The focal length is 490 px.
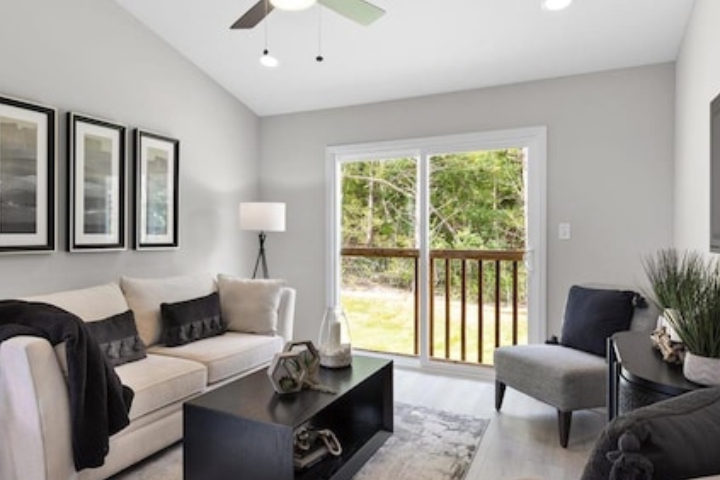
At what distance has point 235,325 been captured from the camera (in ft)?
11.9

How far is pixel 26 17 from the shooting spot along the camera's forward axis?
263 cm

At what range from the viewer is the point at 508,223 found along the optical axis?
4.06 m

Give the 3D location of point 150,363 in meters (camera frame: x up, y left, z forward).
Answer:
(-0.70, 1.20, 2.69)

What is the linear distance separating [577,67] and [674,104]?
2.15 ft

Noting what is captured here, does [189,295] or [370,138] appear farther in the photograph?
[370,138]

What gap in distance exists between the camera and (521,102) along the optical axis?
3.95 m

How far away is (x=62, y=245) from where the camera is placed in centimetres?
290

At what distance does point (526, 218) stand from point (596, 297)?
906 mm

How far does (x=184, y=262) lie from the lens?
12.9 feet

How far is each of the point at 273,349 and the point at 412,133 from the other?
214cm

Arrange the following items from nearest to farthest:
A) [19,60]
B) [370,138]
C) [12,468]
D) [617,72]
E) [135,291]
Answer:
[12,468], [19,60], [135,291], [617,72], [370,138]

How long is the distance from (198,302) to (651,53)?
3487 mm

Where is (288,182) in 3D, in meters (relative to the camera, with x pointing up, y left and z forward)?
(0.55, 0.71, 4.73)

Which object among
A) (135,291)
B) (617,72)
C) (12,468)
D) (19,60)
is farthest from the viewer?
(617,72)

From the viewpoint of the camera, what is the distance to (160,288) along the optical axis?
10.9 feet

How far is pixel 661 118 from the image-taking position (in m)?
3.64

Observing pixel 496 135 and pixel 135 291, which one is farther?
pixel 496 135

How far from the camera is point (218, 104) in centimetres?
426

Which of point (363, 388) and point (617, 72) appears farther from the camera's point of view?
point (617, 72)

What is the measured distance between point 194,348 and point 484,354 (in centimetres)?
240

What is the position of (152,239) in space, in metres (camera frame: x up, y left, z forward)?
(0.01, 1.59, 3.59)

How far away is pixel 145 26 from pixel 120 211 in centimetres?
138
